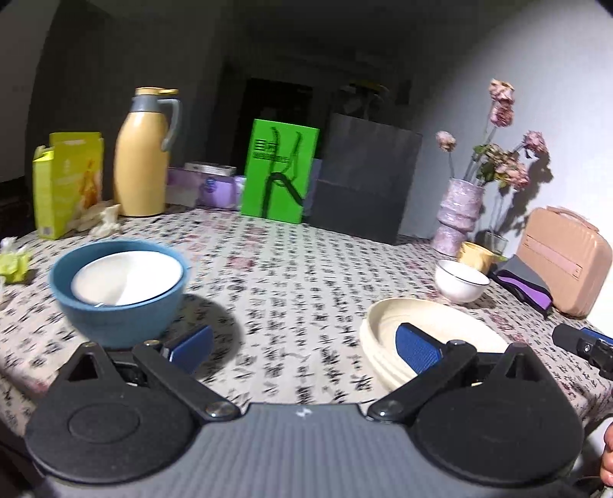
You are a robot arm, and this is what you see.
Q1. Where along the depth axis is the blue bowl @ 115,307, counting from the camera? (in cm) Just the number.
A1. 18.5

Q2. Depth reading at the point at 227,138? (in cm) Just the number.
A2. 419.5

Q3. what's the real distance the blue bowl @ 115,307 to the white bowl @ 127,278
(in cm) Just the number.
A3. 11.4

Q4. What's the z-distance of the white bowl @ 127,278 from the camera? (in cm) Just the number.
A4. 28.3

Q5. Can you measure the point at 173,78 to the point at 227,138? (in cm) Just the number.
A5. 187.6

